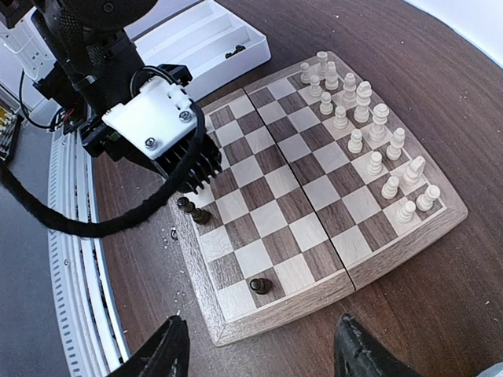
Determine how far the end effector tips are from the board @ <302, 220>. Answer in inches. Roughly is fine.
Answer:
Distance is 7 in.
